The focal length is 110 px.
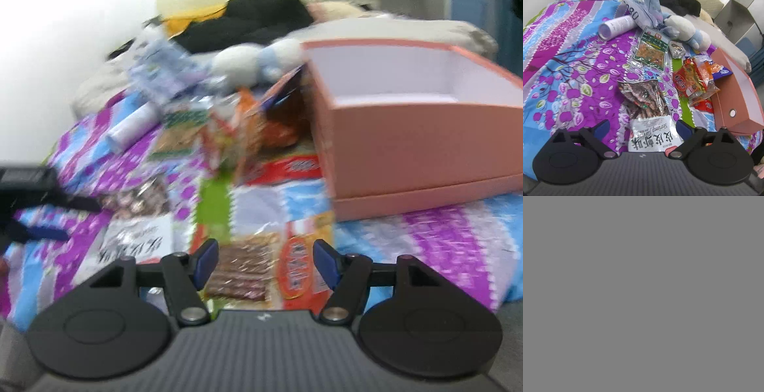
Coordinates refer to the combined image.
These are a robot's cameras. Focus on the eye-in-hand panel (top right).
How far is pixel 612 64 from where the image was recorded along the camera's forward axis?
0.831 ft

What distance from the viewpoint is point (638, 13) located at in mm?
307

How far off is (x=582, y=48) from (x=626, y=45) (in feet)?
0.431

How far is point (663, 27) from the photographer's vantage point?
1.175ft

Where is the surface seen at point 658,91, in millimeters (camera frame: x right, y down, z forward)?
(35, -7, 254)

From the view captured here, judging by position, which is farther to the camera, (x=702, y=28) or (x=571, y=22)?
(x=702, y=28)

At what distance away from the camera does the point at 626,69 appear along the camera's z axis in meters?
0.260

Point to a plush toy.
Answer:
[687,30]

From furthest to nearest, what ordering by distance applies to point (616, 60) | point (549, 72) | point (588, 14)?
point (588, 14) → point (616, 60) → point (549, 72)

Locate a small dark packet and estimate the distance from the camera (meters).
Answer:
[677,49], 0.357 meters

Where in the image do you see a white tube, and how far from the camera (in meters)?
(616,25), 0.277 meters

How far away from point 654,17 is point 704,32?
27.0 centimetres

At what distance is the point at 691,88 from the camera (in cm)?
27.2

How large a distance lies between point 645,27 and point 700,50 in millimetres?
279

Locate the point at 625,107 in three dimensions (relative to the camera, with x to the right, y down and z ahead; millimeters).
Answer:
(-34, 25, 215)

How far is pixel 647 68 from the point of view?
0.979 feet

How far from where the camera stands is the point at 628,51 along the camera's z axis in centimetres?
30.0

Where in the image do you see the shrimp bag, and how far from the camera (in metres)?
[648,121], 0.201 metres

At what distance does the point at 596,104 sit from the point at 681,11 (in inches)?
29.97

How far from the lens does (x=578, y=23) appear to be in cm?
28.2

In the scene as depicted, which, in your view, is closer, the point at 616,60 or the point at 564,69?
the point at 564,69
